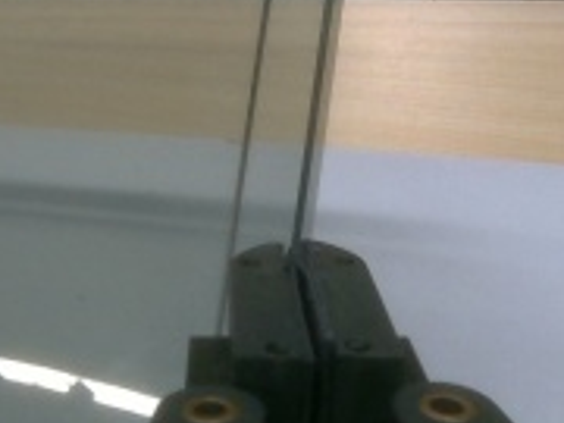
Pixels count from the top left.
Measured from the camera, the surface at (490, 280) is 0.171 meters away.
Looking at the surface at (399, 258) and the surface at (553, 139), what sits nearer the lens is the surface at (399, 258).
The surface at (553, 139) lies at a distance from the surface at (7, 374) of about 0.175 meters.
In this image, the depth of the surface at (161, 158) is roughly 0.199 meters.
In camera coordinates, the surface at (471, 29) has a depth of 0.255 meters.
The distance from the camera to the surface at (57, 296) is 0.175 meters.
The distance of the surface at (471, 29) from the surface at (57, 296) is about 0.174 meters.
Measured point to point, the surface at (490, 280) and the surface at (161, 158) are 0.097 meters apart.
